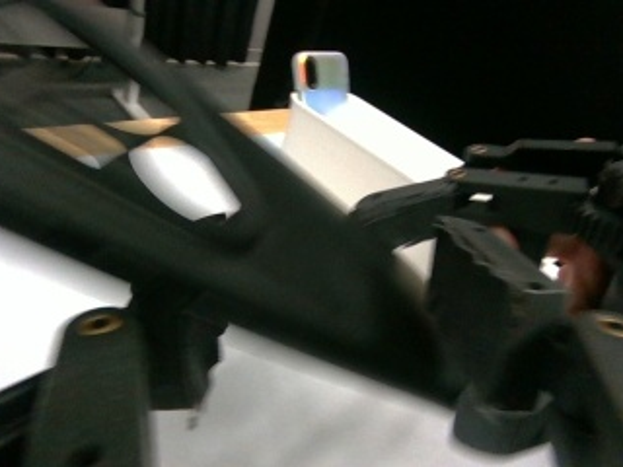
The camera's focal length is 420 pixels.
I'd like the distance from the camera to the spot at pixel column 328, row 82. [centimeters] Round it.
44
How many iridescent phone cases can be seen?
One
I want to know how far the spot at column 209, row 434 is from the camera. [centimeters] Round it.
23
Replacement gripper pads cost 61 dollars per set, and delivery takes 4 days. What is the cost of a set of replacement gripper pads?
A set of replacement gripper pads costs 61 dollars.
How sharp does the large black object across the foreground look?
Blurry and out of focus
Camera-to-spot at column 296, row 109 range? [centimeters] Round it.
41
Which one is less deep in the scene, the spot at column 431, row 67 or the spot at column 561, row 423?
spot at column 561, row 423
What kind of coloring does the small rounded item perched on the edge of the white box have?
It has a shimmery, rainbow-like finish with orange and blue tints on a pale background.
